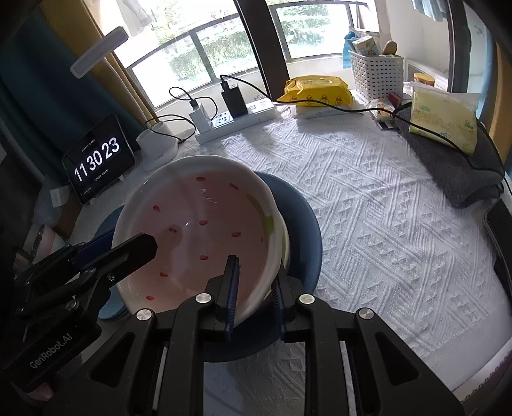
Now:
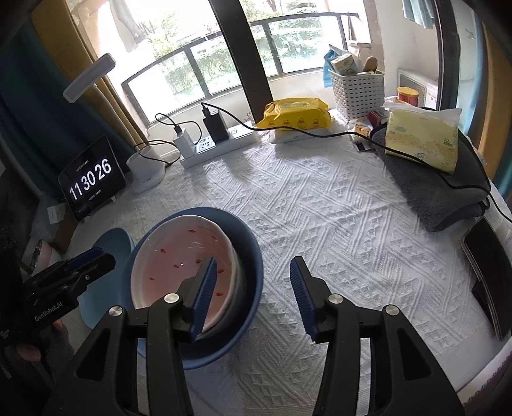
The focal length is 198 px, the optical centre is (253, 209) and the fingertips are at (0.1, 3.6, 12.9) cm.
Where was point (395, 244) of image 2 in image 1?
[426, 218]
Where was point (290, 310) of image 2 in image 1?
[330, 285]
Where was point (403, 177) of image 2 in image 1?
[427, 155]
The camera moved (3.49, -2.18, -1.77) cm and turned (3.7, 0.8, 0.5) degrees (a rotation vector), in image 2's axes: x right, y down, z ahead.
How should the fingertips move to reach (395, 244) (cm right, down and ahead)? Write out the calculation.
Same point in image 1: (426, 218)
Lens distortion: too large to triangulate
Depth ≈ 18.6 cm
Right of the camera ≈ 16.8 cm
Down from the camera ≈ 4.2 cm
Offset = (right, down, depth) − fingertips = (16.8, 4.2, 18.6) − (0.1, 3.6, 12.9) = (16.7, 0.6, 5.7) cm
Would closing now pinch that exact spot? no
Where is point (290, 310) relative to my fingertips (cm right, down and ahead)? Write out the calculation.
Same point in image 1: (330, 285)
Lens distortion: too large to triangulate
Depth ≈ 18.7 cm
Right of the camera ≈ 4.0 cm
Down from the camera ≈ 10.8 cm
Offset = (right, down, depth) − fingertips = (4.0, 10.8, 18.7) − (0.1, 3.6, 12.9) = (3.9, 7.2, 5.8) cm
Would closing now pinch that exact spot? no
